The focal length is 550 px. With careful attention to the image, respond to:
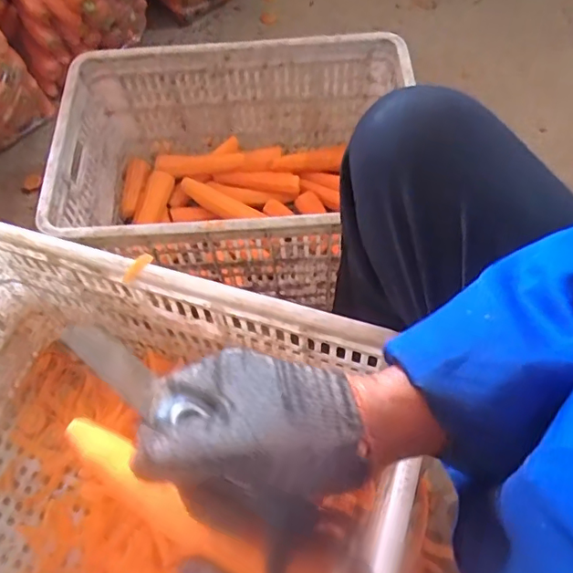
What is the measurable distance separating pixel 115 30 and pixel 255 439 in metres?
1.212

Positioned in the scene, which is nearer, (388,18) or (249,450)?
(249,450)

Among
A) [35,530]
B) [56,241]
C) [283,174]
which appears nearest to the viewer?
[56,241]

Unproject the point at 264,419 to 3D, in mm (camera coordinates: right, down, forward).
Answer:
(-11, 65, 267)

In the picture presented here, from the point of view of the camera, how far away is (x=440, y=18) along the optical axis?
1.367 m

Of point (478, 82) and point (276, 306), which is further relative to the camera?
point (478, 82)

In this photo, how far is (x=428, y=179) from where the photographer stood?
41.7cm

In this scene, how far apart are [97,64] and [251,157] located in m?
0.299

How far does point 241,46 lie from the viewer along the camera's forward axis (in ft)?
2.886

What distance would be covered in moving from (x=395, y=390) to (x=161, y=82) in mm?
806

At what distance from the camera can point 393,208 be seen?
430 mm

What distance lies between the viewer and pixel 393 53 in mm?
865

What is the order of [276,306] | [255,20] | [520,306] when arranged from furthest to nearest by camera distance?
1. [255,20]
2. [276,306]
3. [520,306]

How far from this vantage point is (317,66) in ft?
2.969

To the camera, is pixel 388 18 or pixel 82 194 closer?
pixel 82 194

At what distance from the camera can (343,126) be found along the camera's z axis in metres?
1.031

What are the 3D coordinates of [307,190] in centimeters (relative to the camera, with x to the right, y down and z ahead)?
(3.7, -17.5, 99.6)

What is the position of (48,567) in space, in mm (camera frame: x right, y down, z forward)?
(-314, 371, 723)

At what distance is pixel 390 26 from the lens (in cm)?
141.8

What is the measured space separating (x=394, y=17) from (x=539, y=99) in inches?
16.51

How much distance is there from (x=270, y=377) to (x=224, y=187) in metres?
0.778

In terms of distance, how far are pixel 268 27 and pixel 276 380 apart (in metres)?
1.289

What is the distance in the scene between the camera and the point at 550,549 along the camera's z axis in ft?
0.762
